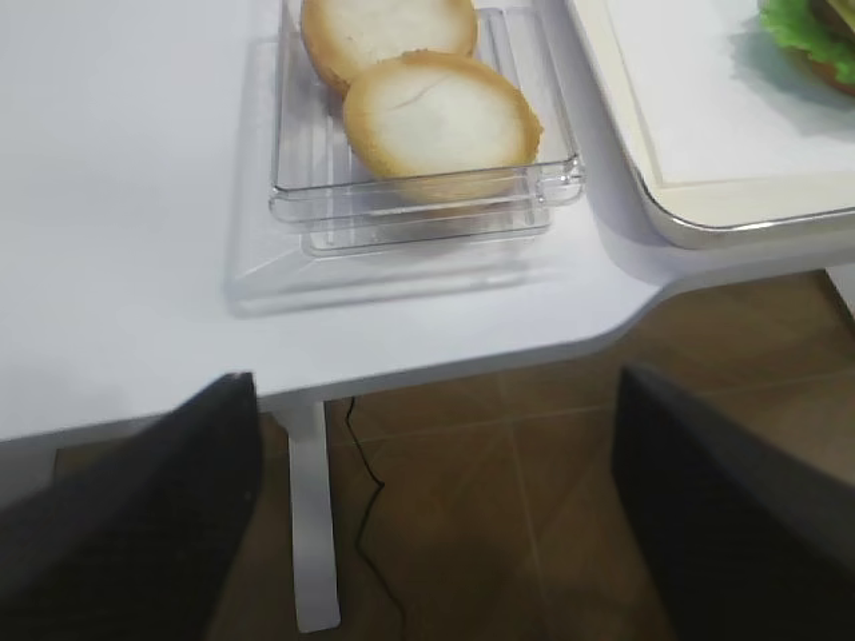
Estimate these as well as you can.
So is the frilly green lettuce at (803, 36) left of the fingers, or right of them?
right
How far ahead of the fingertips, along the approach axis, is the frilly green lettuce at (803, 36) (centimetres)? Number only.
27.0
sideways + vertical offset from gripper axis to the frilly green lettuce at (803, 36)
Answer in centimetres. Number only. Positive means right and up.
[20.0, 6.8]
